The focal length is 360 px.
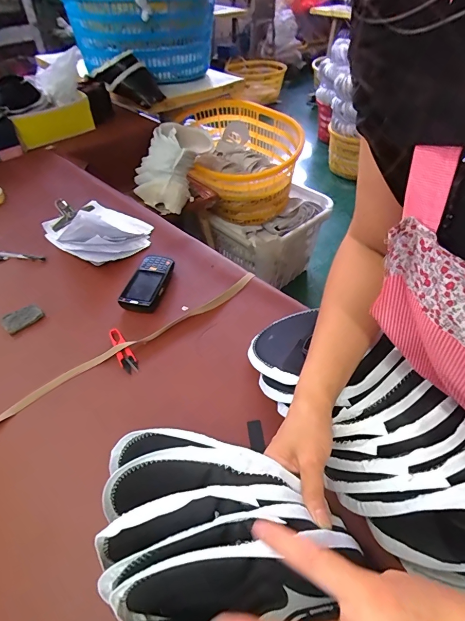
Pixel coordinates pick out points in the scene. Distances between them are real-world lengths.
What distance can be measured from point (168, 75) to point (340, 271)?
128.1cm

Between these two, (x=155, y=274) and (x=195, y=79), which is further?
(x=195, y=79)

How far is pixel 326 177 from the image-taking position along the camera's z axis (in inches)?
88.18

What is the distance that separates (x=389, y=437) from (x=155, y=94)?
4.266 feet

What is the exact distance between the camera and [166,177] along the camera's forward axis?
45.88 inches

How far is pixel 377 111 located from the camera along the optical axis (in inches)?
9.10

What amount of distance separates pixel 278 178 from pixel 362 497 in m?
1.13

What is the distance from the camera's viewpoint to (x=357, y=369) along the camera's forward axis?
441 mm

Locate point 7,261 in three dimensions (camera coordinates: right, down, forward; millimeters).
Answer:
(-494, -107, 791)

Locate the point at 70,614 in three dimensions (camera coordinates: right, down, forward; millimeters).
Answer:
(-186, 349, 408)

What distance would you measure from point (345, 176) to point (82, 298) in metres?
1.97

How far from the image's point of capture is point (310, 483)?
363 mm

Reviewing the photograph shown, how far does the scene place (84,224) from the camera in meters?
0.74

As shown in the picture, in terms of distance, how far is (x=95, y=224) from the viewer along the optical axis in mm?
752

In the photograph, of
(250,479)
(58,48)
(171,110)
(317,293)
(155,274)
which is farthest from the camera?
(58,48)

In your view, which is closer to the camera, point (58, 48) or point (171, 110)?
point (171, 110)

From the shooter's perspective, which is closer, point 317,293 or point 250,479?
point 250,479

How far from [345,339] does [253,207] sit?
106.6 cm

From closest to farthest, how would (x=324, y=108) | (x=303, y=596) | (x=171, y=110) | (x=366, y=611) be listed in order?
(x=366, y=611) < (x=303, y=596) < (x=171, y=110) < (x=324, y=108)

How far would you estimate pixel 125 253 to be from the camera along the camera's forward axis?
782mm

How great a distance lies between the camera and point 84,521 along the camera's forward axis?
0.49 metres

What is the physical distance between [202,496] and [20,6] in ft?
7.66

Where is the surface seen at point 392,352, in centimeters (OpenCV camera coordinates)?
(20.2, 5.3, 45.5)
